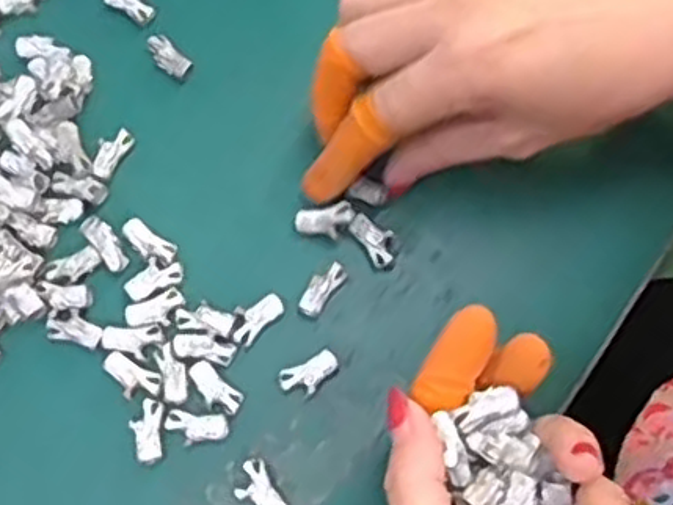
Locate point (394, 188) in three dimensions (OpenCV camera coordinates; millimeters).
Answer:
(22, -25, 351)

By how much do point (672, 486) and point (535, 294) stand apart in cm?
8.7

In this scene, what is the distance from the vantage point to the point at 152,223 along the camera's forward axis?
34.8 centimetres

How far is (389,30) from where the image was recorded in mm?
310

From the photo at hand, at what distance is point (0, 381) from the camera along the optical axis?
32.8 cm

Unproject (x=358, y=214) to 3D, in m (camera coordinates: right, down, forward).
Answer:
(0.008, -0.015, 0.346)

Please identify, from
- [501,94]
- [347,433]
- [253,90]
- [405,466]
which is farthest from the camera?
[253,90]

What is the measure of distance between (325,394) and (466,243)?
8.2 cm

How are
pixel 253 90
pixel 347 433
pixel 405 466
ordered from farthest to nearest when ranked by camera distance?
pixel 253 90 → pixel 347 433 → pixel 405 466

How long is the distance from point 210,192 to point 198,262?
31mm

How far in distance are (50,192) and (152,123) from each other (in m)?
0.051

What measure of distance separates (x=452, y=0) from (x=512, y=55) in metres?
0.029

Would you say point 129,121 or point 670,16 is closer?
point 670,16

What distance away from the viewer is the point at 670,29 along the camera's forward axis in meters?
0.305

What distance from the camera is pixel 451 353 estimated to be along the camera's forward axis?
0.288 m

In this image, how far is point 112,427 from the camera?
323 millimetres

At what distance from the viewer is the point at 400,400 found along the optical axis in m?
0.281

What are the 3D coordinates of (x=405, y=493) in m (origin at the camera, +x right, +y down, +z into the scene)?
(0.020, 0.070, 0.265)

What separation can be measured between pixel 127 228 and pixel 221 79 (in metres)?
0.078

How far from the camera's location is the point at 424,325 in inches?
13.70

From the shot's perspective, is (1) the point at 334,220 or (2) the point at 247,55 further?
(2) the point at 247,55

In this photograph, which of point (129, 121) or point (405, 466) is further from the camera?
point (129, 121)

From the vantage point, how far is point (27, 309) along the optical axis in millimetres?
330
